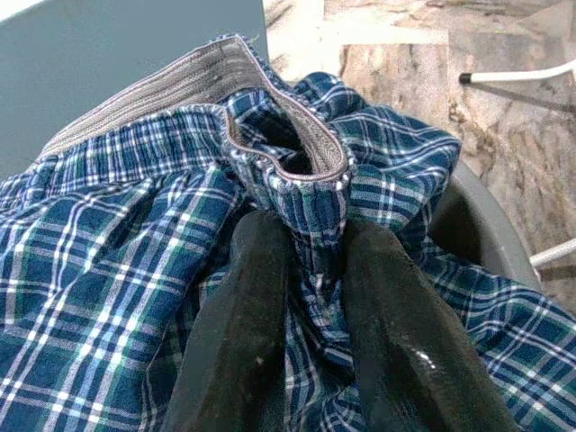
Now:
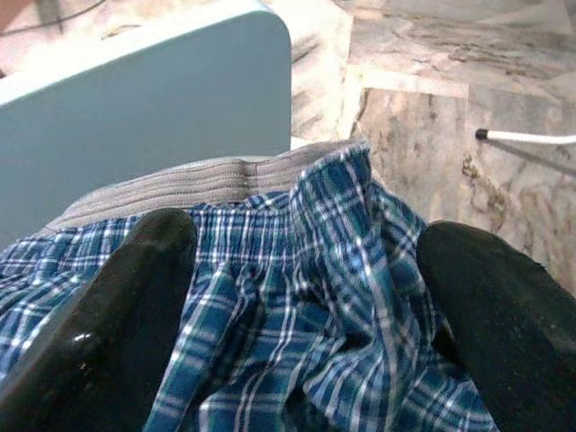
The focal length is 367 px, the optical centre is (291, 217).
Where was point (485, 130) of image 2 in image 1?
[468, 74]
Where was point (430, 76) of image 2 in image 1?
[409, 26]
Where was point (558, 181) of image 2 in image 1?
[545, 117]
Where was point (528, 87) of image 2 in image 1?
[508, 26]
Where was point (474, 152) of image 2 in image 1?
[459, 97]
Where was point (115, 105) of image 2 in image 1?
[83, 40]
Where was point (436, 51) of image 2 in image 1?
[412, 0]
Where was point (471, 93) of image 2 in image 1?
[451, 38]
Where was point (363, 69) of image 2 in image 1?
[339, 26]
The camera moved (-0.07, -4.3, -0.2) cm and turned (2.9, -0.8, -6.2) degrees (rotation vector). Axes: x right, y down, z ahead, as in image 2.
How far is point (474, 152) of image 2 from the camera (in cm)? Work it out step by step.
Match in image 1: (459, 97)
Lens distortion: small
Corrected for the turn = (459, 97) rotated by (-2.9, 0.8, 6.2) degrees = (474, 135)
Parallax in y = 135 − 152 = -17 px
Pixels from centre = 135 − 217 = -82 px
Depth = (focal length × move down − pixels from centre × move ahead) / parallax = (367 × (-4.3) − (-82) × (-0.2)) / (-17) = (-1578.1 − 16.4) / (-17) = -1594.5 / (-17) = 93.8 cm
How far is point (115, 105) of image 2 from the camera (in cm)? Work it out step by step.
Match in image 1: (83, 40)
Lens distortion: small
Corrected for the turn = (83, 40) rotated by (-2.9, 0.8, 6.2) degrees = (113, 43)
Parallax in y = 43 − 105 = -62 px
Pixels from centre = 43 − 217 = -174 px
Depth = (focal length × move down − pixels from centre × move ahead) / parallax = (367 × (-4.3) − (-174) × (-0.2)) / (-62) = (-1578.1 − 34.8) / (-62) = -1612.9 / (-62) = 26.0 cm
